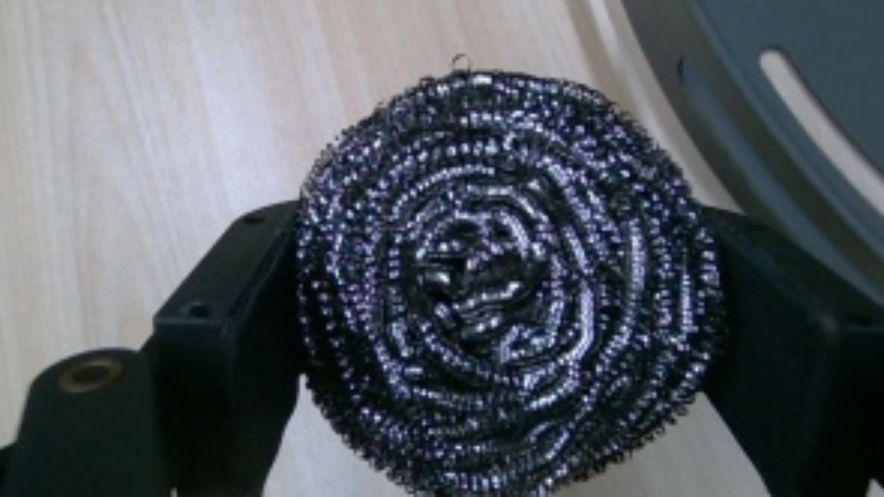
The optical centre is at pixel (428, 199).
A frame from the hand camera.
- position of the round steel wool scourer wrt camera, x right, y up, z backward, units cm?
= (0.9, -1.0, -7.0)
